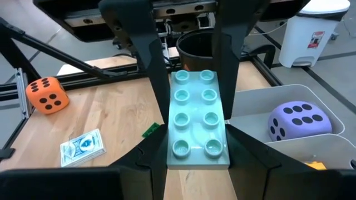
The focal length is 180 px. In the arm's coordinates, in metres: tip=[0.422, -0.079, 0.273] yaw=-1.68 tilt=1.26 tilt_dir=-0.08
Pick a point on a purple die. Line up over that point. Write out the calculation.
Purple die: at (298, 120)
Going straight down, the gripper lands at: (196, 131)
Error right in the image ≈ 0.191 m
Error up in the image ≈ 0.159 m
Image right, in the arm's axes = (cos(yaw), sin(yaw)) = (cos(-1.68), sin(-1.68)) = (-0.109, -0.994)
Image up, in the arm's axes = (-sin(yaw), cos(yaw)) = (0.994, -0.109)
Move = error right × image right + error up × image up = 0.191 × (-0.109, -0.994) + 0.159 × (0.994, -0.109) = (0.137, -0.207) m
Target = tip + move = (0.422, -0.079) + (0.137, -0.207) = (0.559, -0.286) m
Length of the move = √(0.137² + (-0.207)²) = 0.248 m
Lined up already (within 0.02 m)? 0.248 ≥ 0.02, so no
